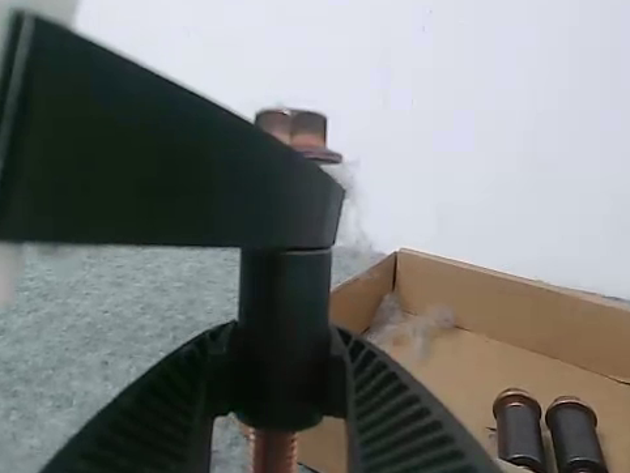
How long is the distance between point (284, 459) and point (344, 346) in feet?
0.085

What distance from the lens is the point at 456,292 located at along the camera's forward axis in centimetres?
38.5

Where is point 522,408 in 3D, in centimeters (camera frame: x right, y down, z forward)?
(10.0, 8.3, 28.9)

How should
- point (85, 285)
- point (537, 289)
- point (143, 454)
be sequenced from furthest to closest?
point (85, 285) → point (537, 289) → point (143, 454)

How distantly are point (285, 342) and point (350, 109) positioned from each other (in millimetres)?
409

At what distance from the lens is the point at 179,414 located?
9.7 centimetres

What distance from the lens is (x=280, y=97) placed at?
530 millimetres

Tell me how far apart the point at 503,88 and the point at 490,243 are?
0.411 feet

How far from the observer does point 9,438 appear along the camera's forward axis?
277 millimetres

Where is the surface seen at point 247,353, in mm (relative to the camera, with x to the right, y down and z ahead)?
(-13, 23, 117)

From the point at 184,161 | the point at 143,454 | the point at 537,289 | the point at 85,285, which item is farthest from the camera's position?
the point at 85,285

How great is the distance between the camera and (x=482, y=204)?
0.475 meters

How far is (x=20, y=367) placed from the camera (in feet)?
1.105

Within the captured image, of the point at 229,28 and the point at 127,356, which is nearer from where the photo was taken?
the point at 127,356

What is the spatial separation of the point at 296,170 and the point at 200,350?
0.150ft

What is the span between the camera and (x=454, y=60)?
1.469ft

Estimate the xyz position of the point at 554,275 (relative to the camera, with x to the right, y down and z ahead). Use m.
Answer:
(0.189, 0.030, 0.466)

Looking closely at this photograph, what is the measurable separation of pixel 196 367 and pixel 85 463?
0.028 m

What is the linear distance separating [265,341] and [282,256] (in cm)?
1.8

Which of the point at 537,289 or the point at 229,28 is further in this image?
the point at 229,28

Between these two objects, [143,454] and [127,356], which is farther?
[127,356]

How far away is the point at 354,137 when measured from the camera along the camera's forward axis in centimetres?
50.8

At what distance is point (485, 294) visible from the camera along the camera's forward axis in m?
0.372
